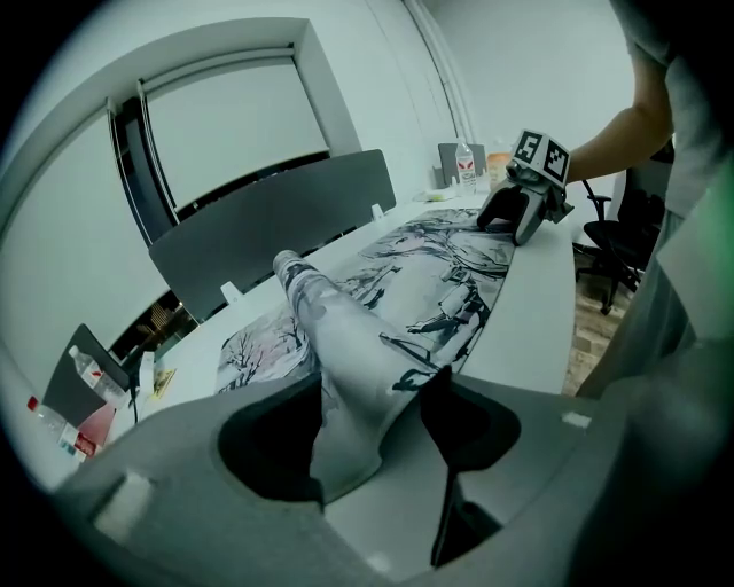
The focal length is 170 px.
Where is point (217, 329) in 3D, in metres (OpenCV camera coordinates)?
(-0.341, 0.090, 0.313)

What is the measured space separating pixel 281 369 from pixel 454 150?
1.208 meters

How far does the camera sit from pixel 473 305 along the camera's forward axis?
0.169 metres

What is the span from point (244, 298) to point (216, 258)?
0.422 feet

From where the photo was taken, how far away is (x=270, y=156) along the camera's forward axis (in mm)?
538

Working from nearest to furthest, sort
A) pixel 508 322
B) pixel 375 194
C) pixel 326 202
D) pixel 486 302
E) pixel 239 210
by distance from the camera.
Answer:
1. pixel 508 322
2. pixel 486 302
3. pixel 239 210
4. pixel 326 202
5. pixel 375 194

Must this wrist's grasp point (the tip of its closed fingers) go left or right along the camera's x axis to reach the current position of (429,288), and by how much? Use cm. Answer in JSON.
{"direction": "right", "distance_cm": 7.0}

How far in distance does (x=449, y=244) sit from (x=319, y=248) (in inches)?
15.51

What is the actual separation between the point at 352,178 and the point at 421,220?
27.2 centimetres

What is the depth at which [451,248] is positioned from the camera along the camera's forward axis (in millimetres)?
284

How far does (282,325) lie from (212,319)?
31.5 cm

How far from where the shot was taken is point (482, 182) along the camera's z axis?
756mm

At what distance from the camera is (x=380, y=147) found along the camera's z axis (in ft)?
2.047

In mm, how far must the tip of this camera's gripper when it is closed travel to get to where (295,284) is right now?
113

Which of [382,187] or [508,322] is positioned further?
[382,187]

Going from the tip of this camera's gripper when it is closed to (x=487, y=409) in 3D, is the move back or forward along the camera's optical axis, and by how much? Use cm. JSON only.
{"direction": "back", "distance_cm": 6.3}

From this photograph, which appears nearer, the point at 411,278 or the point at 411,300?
the point at 411,300

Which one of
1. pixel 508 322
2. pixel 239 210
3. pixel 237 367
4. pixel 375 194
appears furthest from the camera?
pixel 375 194

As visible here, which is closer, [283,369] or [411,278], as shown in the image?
[283,369]

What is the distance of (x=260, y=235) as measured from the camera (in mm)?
409

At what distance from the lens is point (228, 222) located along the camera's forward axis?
34.9 centimetres

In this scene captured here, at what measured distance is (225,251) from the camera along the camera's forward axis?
0.364 m

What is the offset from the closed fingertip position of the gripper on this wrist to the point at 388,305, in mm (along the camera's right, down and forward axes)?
(16, -34, 103)

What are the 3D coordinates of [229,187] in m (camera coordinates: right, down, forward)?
(-0.524, -0.389, 0.494)

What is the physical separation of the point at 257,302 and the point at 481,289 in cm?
42.4

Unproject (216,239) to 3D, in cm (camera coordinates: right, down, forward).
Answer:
(-38.0, -12.7, 34.1)

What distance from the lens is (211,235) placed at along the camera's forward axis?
0.331 meters
